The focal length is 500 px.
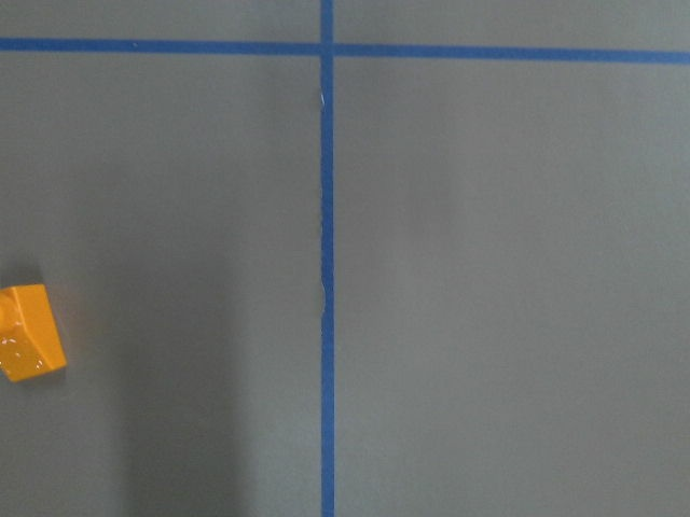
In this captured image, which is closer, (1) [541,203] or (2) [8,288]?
(2) [8,288]

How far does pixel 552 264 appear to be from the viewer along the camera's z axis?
395mm

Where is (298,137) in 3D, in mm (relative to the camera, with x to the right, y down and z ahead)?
(-37, -93, 385)

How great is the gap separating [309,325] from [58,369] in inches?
7.48

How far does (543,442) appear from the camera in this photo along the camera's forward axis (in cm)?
39.2

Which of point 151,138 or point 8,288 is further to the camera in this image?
point 151,138

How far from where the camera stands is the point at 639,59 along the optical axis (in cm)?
40.2

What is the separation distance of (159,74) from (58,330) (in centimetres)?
20.7

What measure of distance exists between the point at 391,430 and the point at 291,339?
0.105 m

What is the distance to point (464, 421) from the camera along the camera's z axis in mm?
389

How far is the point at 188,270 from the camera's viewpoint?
0.379 metres

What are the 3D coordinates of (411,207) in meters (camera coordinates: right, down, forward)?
(0.051, -0.039, 0.390)

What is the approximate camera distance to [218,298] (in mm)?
380

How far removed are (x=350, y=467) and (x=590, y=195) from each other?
28.6 cm

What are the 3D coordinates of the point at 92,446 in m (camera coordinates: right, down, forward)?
(-0.190, 0.142, 0.372)

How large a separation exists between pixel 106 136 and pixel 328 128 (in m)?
0.168

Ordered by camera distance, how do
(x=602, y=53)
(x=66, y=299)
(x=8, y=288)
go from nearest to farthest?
(x=8, y=288)
(x=66, y=299)
(x=602, y=53)

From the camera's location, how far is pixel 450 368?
1.276ft

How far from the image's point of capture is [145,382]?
14.78 inches

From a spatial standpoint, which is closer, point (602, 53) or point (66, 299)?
point (66, 299)

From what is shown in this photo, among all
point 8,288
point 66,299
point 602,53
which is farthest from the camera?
point 602,53

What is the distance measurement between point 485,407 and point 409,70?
0.890 feet

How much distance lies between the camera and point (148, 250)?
1.239 ft
